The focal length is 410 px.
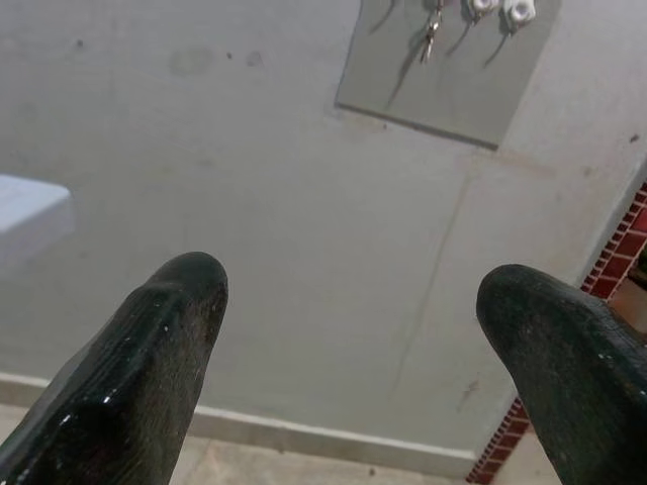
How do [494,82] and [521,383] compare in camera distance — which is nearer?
[521,383]

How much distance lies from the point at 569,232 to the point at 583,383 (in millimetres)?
864

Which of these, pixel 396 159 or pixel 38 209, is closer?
pixel 38 209

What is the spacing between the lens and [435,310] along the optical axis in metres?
0.872

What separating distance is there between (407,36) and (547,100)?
0.266 m

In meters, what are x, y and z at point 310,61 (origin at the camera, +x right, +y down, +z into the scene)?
(-0.029, -0.289, 0.671)

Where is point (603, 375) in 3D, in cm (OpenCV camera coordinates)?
(4.2, 2.1, 6.3)

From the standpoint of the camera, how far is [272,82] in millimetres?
686

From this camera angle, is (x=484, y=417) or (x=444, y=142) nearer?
(x=444, y=142)

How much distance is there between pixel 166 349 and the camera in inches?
2.65

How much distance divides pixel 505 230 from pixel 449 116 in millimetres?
257

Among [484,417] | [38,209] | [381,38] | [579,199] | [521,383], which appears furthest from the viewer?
[484,417]

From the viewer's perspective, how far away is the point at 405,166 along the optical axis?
0.747m

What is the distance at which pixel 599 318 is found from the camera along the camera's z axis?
70 mm

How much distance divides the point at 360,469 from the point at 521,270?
1077 millimetres

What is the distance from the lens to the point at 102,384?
0.057 metres

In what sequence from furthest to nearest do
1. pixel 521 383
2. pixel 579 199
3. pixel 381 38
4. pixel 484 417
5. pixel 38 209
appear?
1. pixel 484 417
2. pixel 579 199
3. pixel 381 38
4. pixel 38 209
5. pixel 521 383

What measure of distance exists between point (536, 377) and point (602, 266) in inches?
35.03

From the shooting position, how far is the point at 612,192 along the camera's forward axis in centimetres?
78.3

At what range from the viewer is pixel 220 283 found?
101 mm

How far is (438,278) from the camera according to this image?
84.3cm

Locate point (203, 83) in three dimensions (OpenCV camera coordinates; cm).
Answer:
(-20.8, -26.0, 68.8)

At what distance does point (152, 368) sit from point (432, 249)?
0.789 m
